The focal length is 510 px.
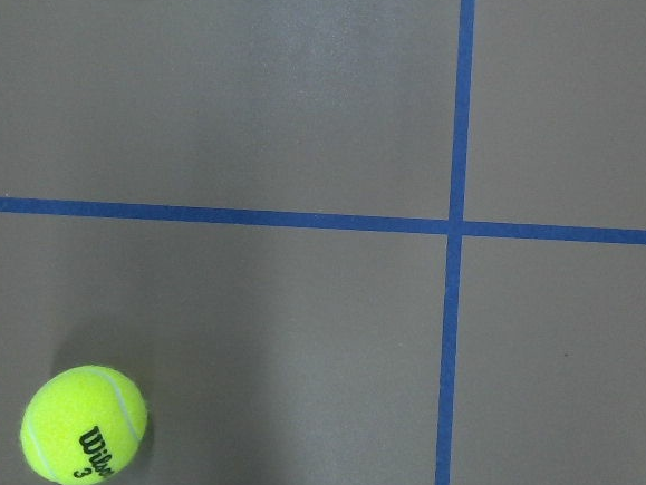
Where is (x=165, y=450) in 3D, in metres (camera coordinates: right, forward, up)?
(-0.107, 0.350, -0.142)

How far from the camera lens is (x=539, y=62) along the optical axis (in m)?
0.354

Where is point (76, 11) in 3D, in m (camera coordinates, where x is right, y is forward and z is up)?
(-0.167, 0.346, 0.156)

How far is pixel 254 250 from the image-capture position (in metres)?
0.351

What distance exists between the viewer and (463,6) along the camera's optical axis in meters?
0.353

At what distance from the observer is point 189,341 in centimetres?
35.0

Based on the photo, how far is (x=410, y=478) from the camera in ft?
1.162

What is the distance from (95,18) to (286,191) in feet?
0.570

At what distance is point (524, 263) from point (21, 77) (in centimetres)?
36.5

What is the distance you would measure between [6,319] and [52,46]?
0.614 feet

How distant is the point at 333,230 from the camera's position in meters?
0.352

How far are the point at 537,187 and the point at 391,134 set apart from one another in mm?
108

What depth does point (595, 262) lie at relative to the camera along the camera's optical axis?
0.357 metres

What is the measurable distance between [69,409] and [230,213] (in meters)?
0.151

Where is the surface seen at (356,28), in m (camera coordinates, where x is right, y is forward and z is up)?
(0.023, 0.351, 0.147)

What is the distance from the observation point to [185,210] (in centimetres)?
34.9

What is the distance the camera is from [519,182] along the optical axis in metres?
0.355

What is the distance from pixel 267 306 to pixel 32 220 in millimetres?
168
